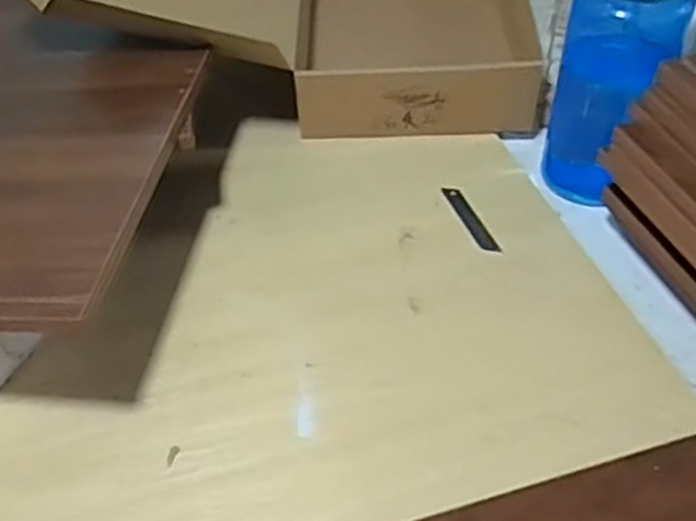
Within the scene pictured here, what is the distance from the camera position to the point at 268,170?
2.716 ft

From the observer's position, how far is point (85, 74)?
0.763m

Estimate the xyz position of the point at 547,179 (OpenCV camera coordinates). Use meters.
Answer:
(0.209, -0.084, 0.813)

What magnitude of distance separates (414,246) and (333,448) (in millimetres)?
227

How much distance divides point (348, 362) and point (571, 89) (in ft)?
1.099

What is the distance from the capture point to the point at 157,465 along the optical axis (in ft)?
1.901

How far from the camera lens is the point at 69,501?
0.563 meters

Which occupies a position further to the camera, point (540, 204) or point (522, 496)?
point (540, 204)

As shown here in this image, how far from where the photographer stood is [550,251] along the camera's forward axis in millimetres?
724

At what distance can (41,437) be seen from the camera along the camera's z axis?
1.980ft

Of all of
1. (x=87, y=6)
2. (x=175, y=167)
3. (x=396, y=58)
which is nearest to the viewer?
(x=87, y=6)

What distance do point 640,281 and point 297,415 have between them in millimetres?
345

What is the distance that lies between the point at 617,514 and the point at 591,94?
0.409m

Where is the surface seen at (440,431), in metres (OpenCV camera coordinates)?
(0.071, 0.132, 0.591)

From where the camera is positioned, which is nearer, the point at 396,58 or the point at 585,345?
the point at 585,345

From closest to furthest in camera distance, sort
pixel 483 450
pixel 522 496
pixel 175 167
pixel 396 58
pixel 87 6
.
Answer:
pixel 522 496
pixel 483 450
pixel 87 6
pixel 175 167
pixel 396 58

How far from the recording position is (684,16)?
0.669 metres

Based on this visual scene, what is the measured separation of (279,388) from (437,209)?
0.254m

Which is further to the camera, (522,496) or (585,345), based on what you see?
(585,345)

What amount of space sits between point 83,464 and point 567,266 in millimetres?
449

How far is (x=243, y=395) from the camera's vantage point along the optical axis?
2.061 feet

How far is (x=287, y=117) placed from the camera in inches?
35.48

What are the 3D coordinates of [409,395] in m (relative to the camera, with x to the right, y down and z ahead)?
(0.050, 0.109, 0.619)
